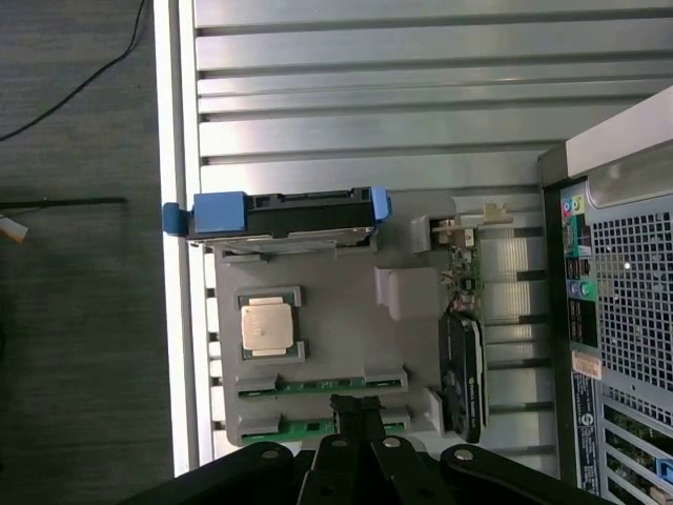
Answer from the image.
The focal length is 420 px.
Operator: Find the depth of pixel column 66, row 326. (in m) Answer in JSON.
Robot: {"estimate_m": 1.206}
Operator: Find the depth of pixel column 577, row 391. (in m) Answer in JSON.
Robot: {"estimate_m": 0.357}
Operator: Find the depth of pixel column 561, row 19. (in m) Answer in JSON.
Robot: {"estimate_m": 0.381}
Operator: Find the depth of pixel column 589, row 265. (in m) Answer in JSON.
Robot: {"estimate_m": 0.325}
Operator: Find the depth of pixel column 524, row 412. (in m) Answer in JSON.
Robot: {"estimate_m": 0.373}
Operator: Find the depth of pixel column 487, row 114. (in m) Answer in JSON.
Robot: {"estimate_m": 0.379}
